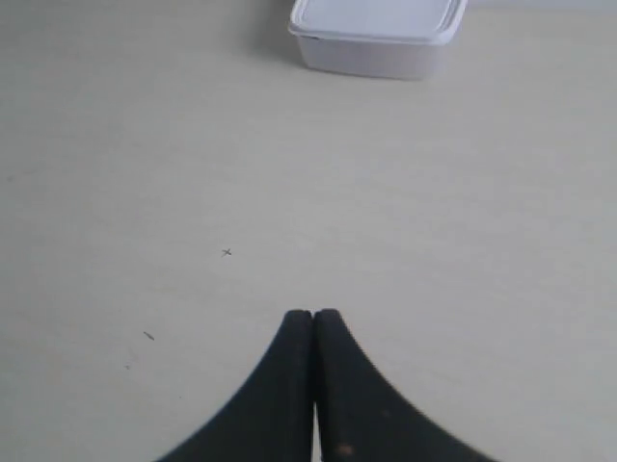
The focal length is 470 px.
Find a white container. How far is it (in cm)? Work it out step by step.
Position in the image: (379, 32)
Edges: (296, 39), (451, 39)
Size in the image = 451 − 296 = 155 px
Real size ≈ 17.2 cm
Distance = focal length × real size ÷ size in the image = 470 × 17.2 ÷ 155 = 52.2 cm
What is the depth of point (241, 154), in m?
0.547
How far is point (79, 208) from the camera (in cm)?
55.2
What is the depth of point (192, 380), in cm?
42.2
